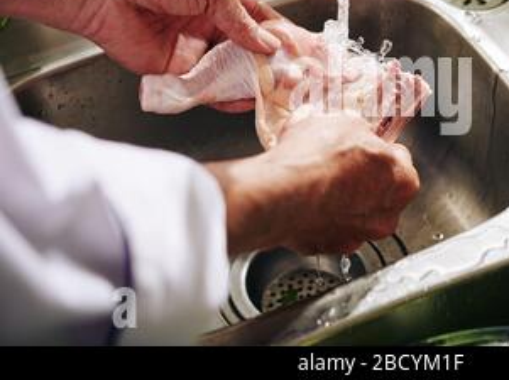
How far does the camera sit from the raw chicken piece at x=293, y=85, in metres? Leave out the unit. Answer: 1.205
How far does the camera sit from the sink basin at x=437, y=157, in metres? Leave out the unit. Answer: 1.309
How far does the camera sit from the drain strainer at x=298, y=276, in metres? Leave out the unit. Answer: 1.257
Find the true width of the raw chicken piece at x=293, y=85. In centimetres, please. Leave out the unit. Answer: 9.6
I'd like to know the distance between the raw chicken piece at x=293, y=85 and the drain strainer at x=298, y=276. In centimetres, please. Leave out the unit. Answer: 16.2
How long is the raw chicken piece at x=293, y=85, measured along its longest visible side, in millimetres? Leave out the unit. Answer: 222
